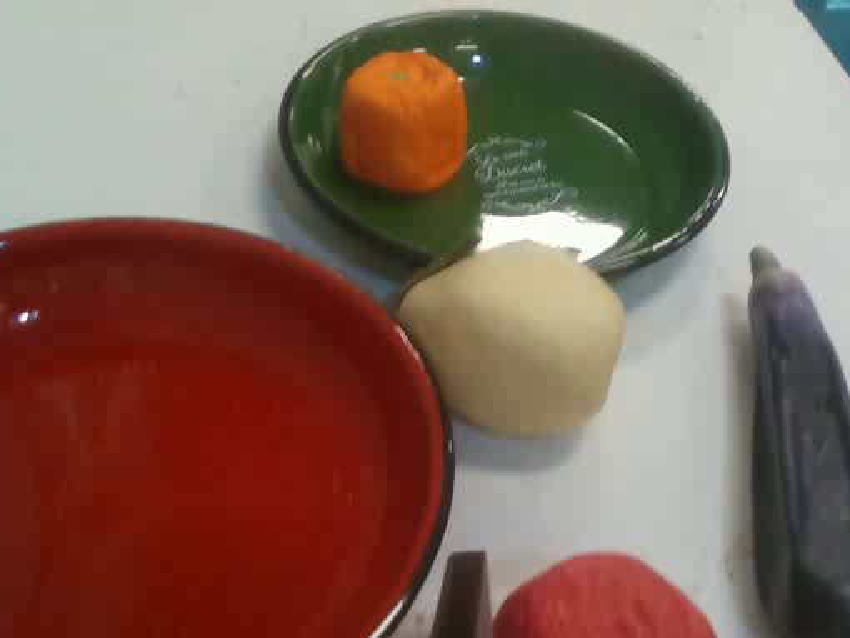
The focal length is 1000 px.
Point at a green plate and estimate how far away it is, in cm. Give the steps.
Location: (599, 157)
Opposite edges: (279, 127), (726, 150)
Span in the image = sqrt((726 - 279)^2 + (150 - 127)^2) = 448 px
Physical span ≈ 22.6 cm
Distance = focal length * physical span / span in the image = 1000 * 22.6 / 448 = 50.4 cm
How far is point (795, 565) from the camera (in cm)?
34.3
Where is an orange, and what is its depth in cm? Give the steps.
Location: (404, 115)
Opposite edges: (403, 52), (403, 190)
Span in the image = 190 - 52 = 138 px
Physical span ≈ 6.9 cm
Distance = focal length * physical span / span in the image = 1000 * 6.9 / 138 = 50.0 cm
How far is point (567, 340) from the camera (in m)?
0.370
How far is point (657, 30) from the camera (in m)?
0.649
